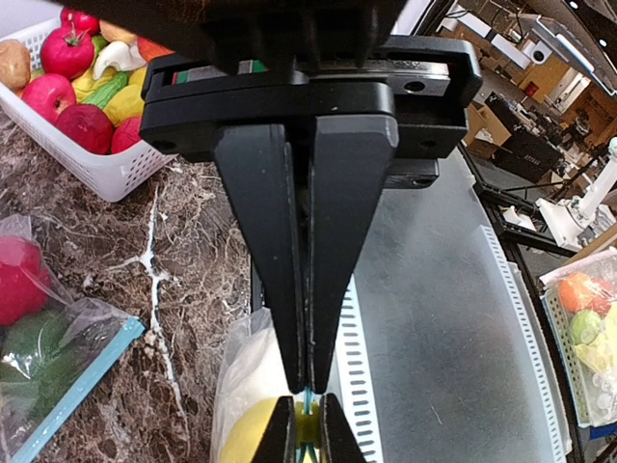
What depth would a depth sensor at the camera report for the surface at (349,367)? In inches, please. 12.8
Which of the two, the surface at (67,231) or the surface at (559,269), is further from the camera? surface at (559,269)
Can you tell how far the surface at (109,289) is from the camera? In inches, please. 11.0
